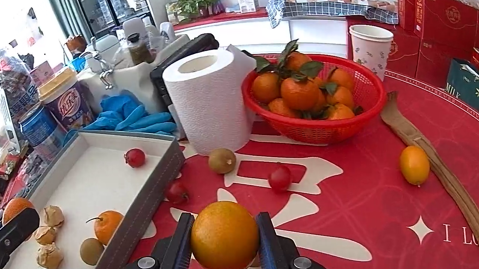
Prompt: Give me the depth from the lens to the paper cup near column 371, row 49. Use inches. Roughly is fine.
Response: 10 inches

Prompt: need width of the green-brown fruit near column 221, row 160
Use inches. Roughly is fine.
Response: 1 inch

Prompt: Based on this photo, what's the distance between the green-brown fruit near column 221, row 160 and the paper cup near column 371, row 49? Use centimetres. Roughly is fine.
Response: 27 centimetres

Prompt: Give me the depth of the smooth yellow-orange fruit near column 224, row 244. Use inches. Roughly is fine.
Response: 4 inches

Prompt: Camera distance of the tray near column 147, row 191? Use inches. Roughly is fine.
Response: 8 inches

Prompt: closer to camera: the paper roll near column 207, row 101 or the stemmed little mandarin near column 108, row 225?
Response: the stemmed little mandarin

